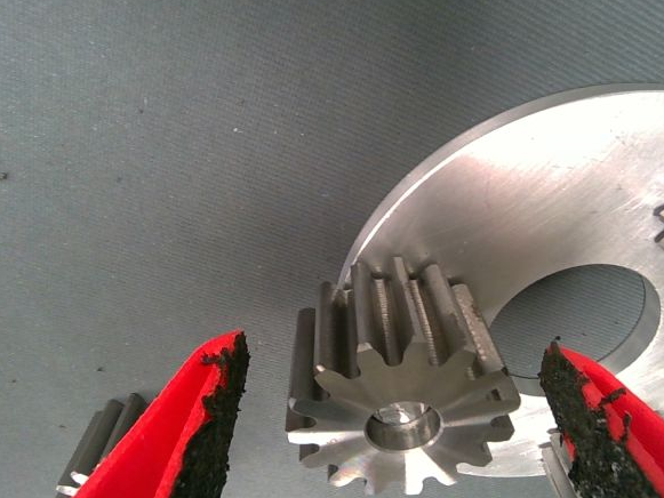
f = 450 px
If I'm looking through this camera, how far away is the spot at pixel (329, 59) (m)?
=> 0.096 m
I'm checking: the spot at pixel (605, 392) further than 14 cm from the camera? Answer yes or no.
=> no
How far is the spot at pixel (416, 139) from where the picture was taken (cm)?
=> 10.5 cm
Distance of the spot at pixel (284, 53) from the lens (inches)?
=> 3.7 in
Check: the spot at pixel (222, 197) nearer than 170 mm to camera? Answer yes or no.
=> yes
